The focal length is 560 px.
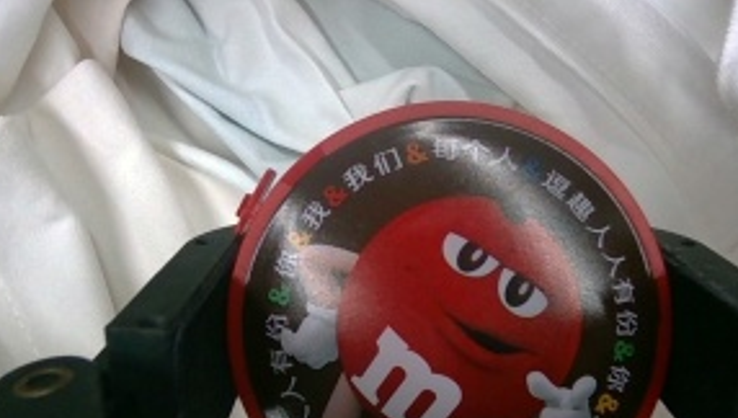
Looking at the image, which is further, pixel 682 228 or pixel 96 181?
pixel 96 181

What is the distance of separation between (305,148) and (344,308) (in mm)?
162

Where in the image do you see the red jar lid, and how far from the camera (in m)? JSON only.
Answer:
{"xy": [445, 323], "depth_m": 0.069}

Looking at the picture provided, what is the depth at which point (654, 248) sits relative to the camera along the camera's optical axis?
2.74 inches

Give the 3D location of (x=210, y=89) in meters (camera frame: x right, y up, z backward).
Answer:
(-0.061, 0.046, -0.219)

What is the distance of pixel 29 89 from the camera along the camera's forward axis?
0.712 feet

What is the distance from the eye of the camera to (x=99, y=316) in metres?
0.200

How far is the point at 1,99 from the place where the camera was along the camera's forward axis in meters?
0.201

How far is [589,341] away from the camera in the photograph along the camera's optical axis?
6.9 cm

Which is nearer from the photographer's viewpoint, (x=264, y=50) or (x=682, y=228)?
(x=682, y=228)

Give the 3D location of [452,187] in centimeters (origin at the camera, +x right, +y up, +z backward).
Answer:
(1.0, 0.3, -6.9)

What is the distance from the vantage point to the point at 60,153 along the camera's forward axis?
213mm

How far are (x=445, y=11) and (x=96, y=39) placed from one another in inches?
5.40

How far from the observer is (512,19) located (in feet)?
0.636

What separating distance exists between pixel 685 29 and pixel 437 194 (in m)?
0.132

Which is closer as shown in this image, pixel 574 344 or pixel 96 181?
pixel 574 344

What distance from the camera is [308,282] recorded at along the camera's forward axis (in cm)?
7.0

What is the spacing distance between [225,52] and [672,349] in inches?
8.17
